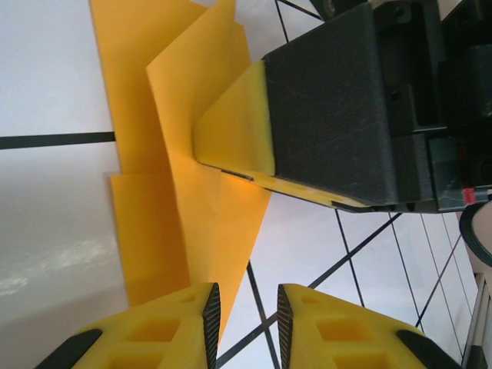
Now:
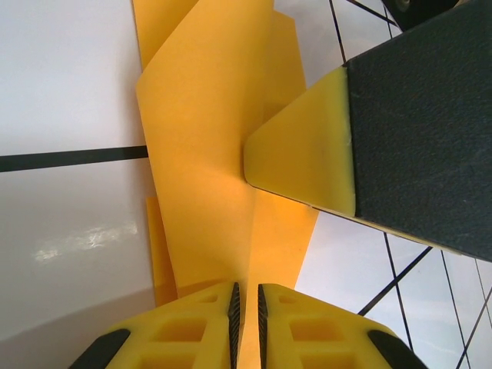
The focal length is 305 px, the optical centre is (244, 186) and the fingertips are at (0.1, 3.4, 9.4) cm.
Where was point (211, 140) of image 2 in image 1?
[168, 127]
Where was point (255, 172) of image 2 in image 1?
[203, 151]
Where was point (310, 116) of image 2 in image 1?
[237, 99]
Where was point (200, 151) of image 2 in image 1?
[159, 136]
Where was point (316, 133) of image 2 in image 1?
[241, 112]
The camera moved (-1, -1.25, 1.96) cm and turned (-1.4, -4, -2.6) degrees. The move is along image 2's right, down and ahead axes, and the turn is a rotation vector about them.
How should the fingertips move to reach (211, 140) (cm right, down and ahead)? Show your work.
Same point in image 1: (168, 127)
Lens distortion: small
With the camera's turn undone = (168, 127) rotated by (1.4, 4, 2.6) degrees = (193, 117)
Parallax in y = 117 - 140 = -23 px
Pixels from centre = 117 - 186 = -69 px
Depth = (focal length × move down - pixels from centre × move ahead) / parallax = (305 × (-1.25) - (-69) × 1.96) / (-23) = (-381.25 - (-135.24)) / (-23) = -246.01 / (-23) = 10.7 cm
Right of the camera = (x - centre x) × depth / focal length = (211 - 244) × 10.7 / 305 = -1.2 cm
Down from the camera = (y - centre y) × depth / focal length = (140 - 186) × 10.7 / 305 = -1.6 cm
Offset = (right, down, depth) - fingertips = (-1.2, -1.6, 10.7) - (0.1, 3.4, 9.4) = (-1.3, -5.0, 1.3) cm
Between the fingers? no
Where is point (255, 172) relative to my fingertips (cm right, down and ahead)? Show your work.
Same point in image 1: (203, 151)
Lens distortion: small
With the camera's turn undone = (203, 151) rotated by (1.4, 4, 2.6) degrees = (226, 142)
Parallax in y = 142 - 172 = -30 px
Pixels from centre = 142 - 186 = -44 px
Depth = (focal length × move down - pixels from centre × move ahead) / parallax = (305 × (-1.25) - (-44) × 1.96) / (-30) = (-381.25 - (-86.24)) / (-30) = -295.01 / (-30) = 9.8 cm
Right of the camera = (x - centre x) × depth / focal length = (255 - 244) × 9.8 / 305 = 0.4 cm
Down from the camera = (y - centre y) × depth / focal length = (172 - 186) × 9.8 / 305 = -0.4 cm
Offset = (right, down, depth) - fingertips = (0.4, -0.4, 9.8) - (0.1, 3.4, 9.4) = (0.3, -3.8, 0.4) cm
Between the fingers? no
